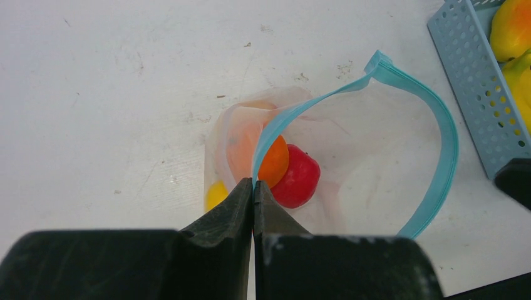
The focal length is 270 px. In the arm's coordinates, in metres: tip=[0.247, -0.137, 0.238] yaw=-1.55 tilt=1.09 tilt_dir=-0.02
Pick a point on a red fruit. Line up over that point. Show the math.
Red fruit: at (293, 190)
Where the gripper would land: (248, 198)
Error right in the image ≈ 0.049 m
Error up in the image ≈ 0.008 m
Image right, in the arm's axes = (cos(yaw), sin(yaw)) = (cos(-1.55), sin(-1.55)) = (0.021, -1.000)
Image up, in the arm's axes = (-sin(yaw), cos(yaw)) = (1.000, 0.021)
Move = error right × image right + error up × image up = 0.049 × (0.021, -1.000) + 0.008 × (1.000, 0.021) = (0.009, -0.049) m
New position = tip + move = (0.247, -0.137) + (0.009, -0.049) = (0.256, -0.186) m
Length of the move = √(0.009² + (-0.049)²) = 0.050 m
Already lined up (within 0.02 m)? 0.050 ≥ 0.02, so no
